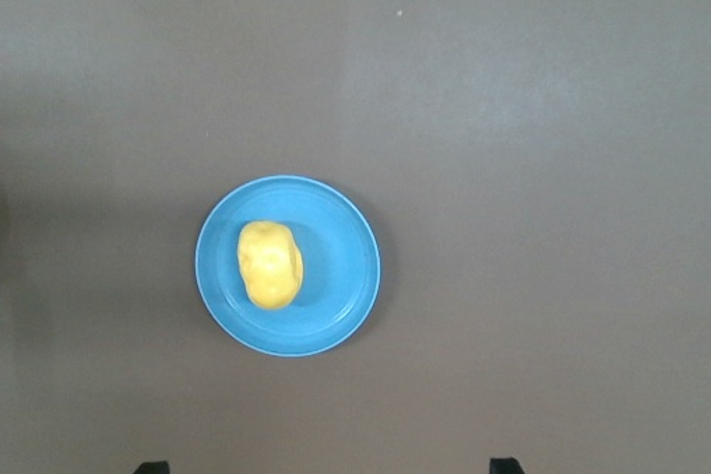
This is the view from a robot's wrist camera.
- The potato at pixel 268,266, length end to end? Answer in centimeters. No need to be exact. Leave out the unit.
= 9
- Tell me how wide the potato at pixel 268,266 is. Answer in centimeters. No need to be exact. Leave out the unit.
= 6
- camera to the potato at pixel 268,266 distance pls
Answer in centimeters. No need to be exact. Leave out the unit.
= 54
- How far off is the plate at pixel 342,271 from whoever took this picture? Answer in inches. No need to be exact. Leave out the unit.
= 23
